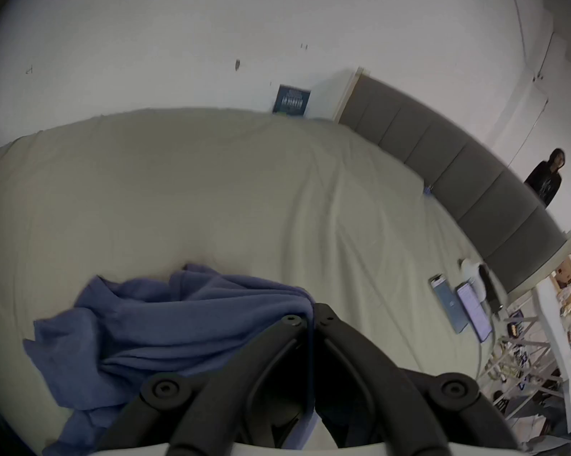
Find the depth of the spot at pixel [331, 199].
Estimated at 45.5 cm.
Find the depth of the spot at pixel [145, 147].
Estimated at 42.1 cm.
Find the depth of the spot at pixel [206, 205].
Estimated at 35.0 cm.
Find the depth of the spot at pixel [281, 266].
Estimated at 30.7 cm.
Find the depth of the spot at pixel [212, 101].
Estimated at 75.4 cm.
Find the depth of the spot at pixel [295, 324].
Estimated at 9.0 cm.
